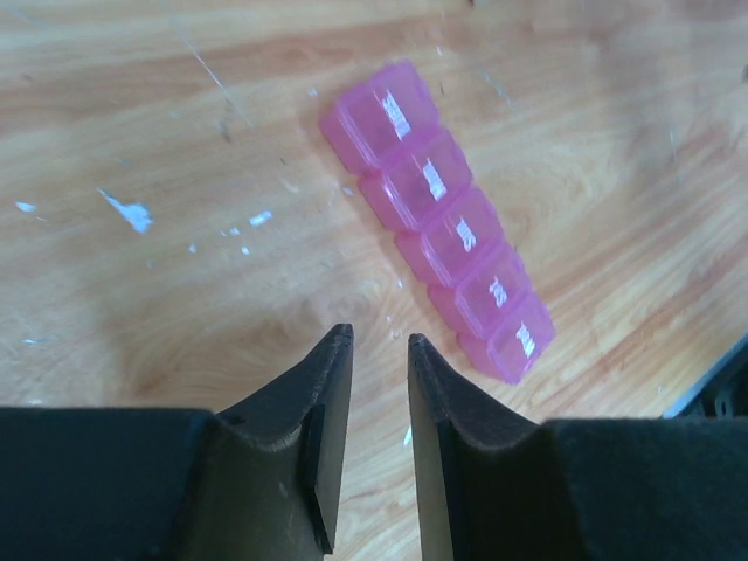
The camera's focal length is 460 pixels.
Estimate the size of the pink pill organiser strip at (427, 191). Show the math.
Physical size ≈ 14.1 cm
Edges: (359, 85), (535, 359)
Size in the image = √((535 − 359)² + (359 − 85)²) = 326 px
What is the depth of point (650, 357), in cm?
30.2
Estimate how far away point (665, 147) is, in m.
0.305
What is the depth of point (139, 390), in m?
0.150
